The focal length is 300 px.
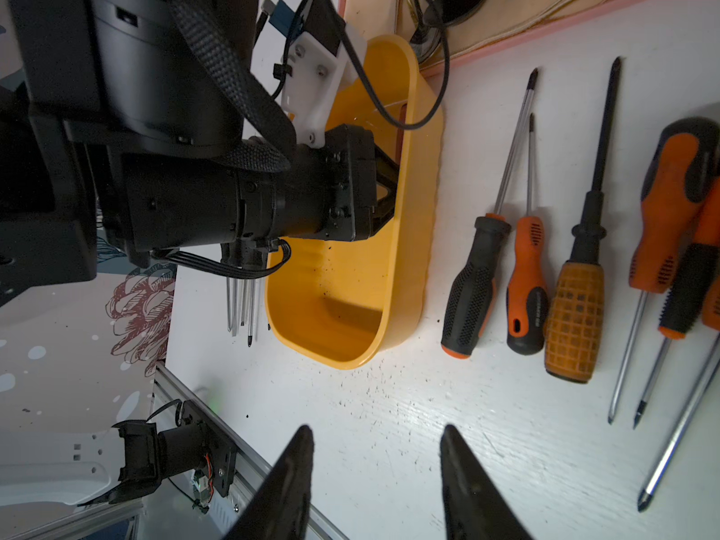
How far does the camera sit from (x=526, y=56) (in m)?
0.22

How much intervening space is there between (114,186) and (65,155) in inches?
0.76

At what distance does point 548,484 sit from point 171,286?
2.519ft

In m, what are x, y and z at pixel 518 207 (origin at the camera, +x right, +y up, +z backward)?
(0.115, 0.042, -0.215)

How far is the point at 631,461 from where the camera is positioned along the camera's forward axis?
16.5cm

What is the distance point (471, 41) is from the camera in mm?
244

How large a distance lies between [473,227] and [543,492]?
0.17 meters

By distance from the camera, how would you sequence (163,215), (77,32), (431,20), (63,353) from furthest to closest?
(63,353)
(431,20)
(163,215)
(77,32)

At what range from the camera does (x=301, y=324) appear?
300mm

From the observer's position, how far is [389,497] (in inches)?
10.59

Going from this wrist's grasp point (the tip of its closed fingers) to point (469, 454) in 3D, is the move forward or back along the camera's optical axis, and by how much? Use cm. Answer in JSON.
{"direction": "back", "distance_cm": 1.9}

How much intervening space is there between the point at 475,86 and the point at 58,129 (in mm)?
259

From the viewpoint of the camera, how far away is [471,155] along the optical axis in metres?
0.24

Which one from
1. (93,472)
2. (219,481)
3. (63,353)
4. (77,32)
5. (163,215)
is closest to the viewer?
(77,32)

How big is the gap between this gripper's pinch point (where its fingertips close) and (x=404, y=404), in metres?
0.18

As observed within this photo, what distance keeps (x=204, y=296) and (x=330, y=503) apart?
399 mm

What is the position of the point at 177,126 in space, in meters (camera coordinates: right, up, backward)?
(-0.070, 0.051, -0.118)

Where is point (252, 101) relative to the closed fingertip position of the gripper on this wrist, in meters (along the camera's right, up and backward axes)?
(-0.045, 0.110, -0.022)

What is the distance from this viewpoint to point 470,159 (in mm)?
243

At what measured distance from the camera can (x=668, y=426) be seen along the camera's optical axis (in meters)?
0.16

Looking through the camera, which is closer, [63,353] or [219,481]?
[219,481]

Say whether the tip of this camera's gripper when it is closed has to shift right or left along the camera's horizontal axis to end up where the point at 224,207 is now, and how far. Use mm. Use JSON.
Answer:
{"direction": "left", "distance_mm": 70}

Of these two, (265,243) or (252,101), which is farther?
(265,243)

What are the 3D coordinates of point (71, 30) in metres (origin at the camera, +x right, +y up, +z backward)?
(-0.089, 0.069, -0.096)

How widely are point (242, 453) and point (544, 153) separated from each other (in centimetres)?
48.9

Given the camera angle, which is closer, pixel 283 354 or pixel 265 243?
pixel 265 243

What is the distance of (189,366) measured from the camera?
0.59m
